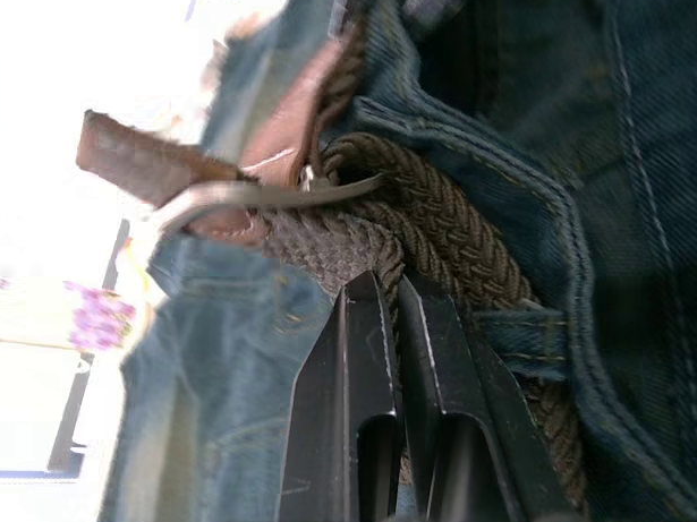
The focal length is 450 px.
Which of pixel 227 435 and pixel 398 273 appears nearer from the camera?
pixel 398 273

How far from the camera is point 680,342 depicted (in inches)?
3.24

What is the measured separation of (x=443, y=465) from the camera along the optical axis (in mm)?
63

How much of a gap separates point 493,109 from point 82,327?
0.450 m

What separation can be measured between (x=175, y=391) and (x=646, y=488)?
0.996ft

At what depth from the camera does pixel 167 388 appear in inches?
13.06

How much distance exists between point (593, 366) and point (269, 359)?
0.541 feet

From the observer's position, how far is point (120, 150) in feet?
0.243

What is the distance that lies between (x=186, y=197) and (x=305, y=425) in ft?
0.156

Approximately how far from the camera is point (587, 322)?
86 millimetres

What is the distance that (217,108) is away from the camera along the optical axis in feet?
1.539

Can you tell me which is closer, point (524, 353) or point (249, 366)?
point (524, 353)

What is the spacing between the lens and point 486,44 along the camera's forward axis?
0.136 meters

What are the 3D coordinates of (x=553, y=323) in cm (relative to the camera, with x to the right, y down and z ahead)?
(4.0, 1.2, 8.5)

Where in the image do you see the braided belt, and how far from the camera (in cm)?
[444, 224], 10.1 cm

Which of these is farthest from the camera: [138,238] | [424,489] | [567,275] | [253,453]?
[138,238]

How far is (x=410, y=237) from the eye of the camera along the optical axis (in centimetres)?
9.9

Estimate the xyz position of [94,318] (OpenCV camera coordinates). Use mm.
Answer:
(-257, 58, 444)
